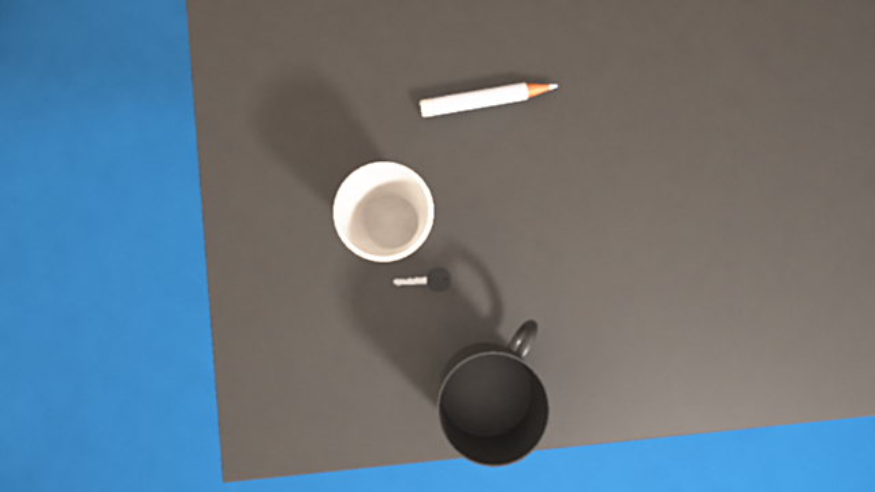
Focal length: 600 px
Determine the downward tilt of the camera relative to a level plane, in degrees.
86
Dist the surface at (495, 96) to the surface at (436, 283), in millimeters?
195
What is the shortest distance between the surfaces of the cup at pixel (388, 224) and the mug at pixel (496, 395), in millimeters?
100
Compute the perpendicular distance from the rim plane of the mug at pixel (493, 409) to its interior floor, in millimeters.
90
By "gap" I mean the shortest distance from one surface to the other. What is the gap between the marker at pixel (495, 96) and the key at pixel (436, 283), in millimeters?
152
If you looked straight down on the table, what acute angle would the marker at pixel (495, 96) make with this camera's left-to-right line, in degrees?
10
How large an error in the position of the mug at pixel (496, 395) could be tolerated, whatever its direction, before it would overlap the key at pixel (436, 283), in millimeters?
59
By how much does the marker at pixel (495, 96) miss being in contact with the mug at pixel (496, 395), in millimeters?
218
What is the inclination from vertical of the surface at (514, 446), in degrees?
0
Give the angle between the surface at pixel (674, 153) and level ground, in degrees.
0
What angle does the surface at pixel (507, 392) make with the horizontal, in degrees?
0
